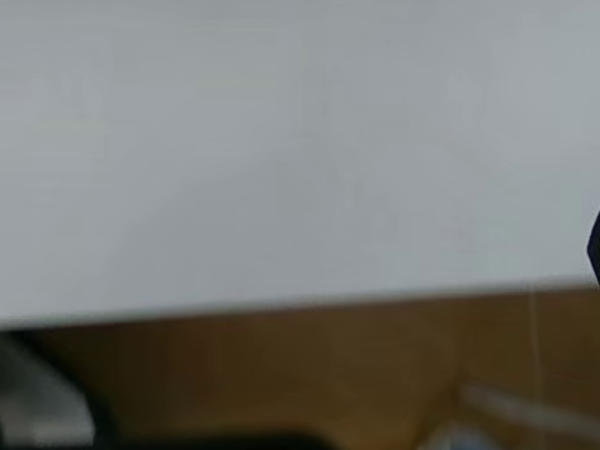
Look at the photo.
the surface at (476, 320) range from camera ... 1089 millimetres.
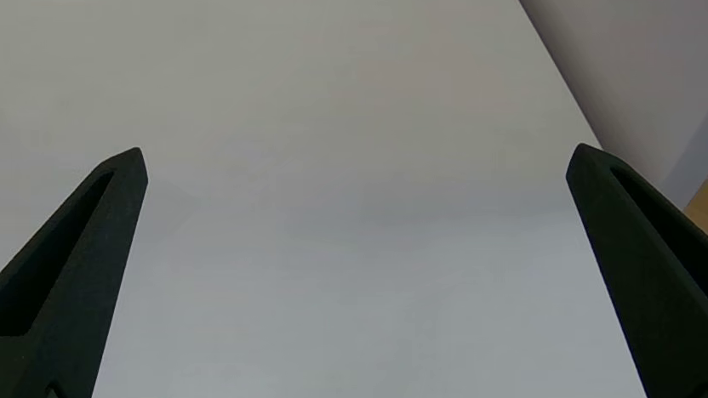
the surface at (274, 122) range from camera ... 437 millimetres.
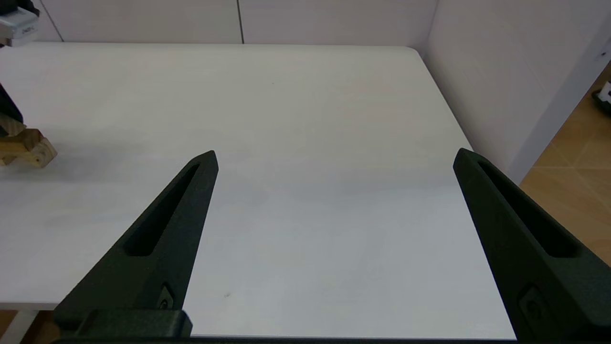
the surface at (360, 149) range from camera ... 419 millimetres.
